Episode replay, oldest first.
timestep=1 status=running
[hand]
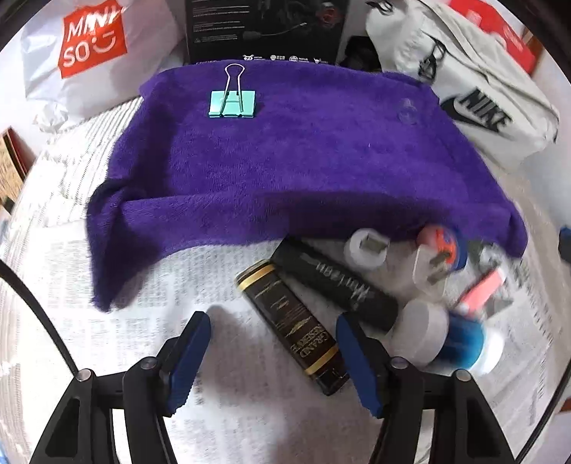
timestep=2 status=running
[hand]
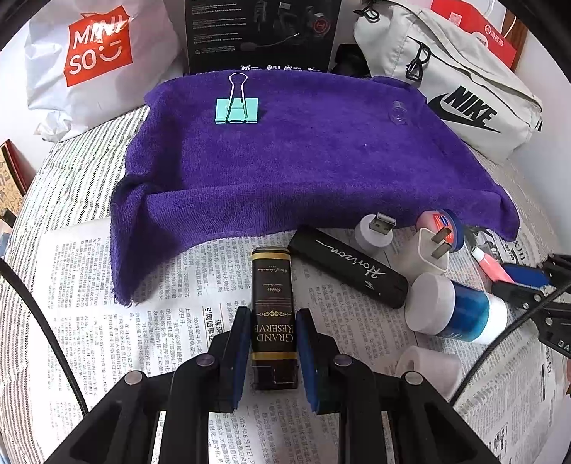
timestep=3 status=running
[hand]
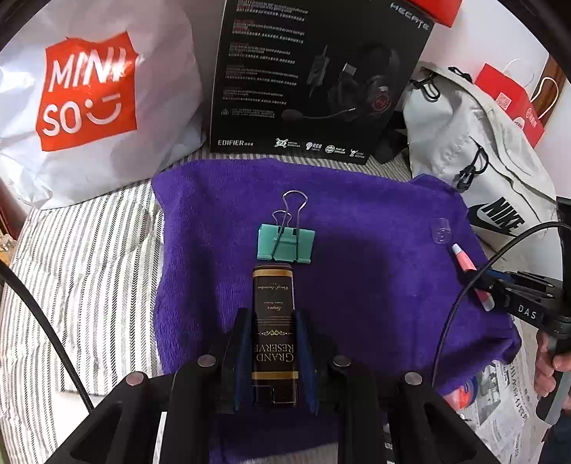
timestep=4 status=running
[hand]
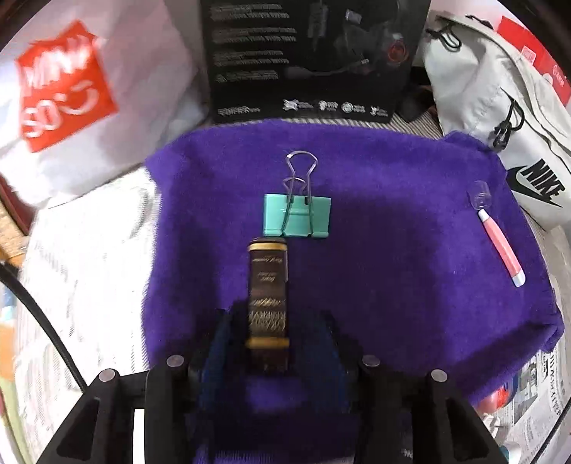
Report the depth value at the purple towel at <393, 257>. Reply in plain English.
Along the camera's viewing axis, the purple towel at <393, 257> is 15.2cm out.
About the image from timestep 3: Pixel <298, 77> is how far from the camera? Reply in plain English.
The camera sees pixel <298, 77> at a depth of 19.8cm.
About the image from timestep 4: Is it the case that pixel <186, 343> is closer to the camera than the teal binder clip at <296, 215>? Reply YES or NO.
YES
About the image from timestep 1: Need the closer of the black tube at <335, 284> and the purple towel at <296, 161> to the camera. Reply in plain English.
Comparing how far the black tube at <335, 284> and the purple towel at <296, 161> are from the camera, the nearer is the black tube.
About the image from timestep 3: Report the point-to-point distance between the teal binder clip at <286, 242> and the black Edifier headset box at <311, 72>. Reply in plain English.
The real-world distance between the teal binder clip at <286, 242> and the black Edifier headset box at <311, 72> is approximately 17.0cm.
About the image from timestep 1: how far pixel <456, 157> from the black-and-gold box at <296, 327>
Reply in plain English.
Between pixel <456, 157> and the black-and-gold box at <296, 327>, the distance is 25.5cm.
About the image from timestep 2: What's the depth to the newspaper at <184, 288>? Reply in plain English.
The newspaper at <184, 288> is at a depth of 12.5cm.
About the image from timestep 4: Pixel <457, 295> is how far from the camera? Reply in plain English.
Pixel <457, 295> sits 14.0cm from the camera.
